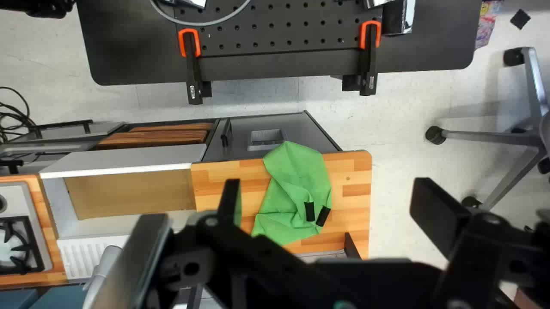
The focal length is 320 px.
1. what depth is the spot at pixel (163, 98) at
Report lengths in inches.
About 47.2 in.
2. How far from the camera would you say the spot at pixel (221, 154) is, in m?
It's 0.729 m away.
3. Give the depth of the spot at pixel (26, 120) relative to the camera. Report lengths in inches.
It's roughly 47.5 in from the lens.
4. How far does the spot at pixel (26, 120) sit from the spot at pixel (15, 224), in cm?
It's about 68.7 cm.
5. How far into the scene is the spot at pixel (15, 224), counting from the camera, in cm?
That's 70.5 cm.
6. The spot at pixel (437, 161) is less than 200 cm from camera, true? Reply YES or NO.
YES
